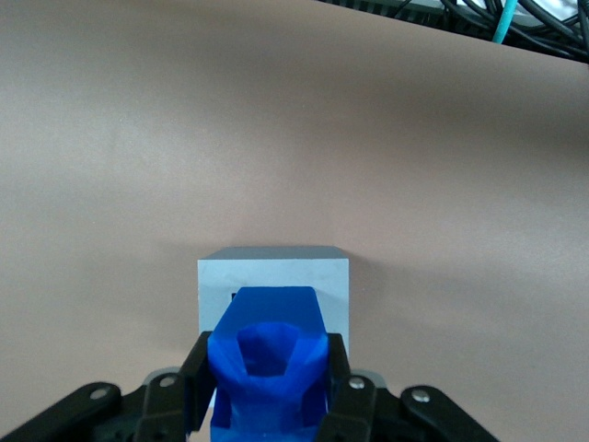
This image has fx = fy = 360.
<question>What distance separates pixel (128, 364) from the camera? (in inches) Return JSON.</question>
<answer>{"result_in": 11.7}</answer>
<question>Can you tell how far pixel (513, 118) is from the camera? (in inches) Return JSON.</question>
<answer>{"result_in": 11.1}</answer>
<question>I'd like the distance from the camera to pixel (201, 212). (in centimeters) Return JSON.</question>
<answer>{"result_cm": 29.2}</answer>
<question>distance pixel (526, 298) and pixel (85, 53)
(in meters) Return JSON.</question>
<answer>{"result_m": 0.415}</answer>
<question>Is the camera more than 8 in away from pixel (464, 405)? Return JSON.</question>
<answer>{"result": true}</answer>
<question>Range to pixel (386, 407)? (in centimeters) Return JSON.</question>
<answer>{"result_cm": 10.0}</answer>
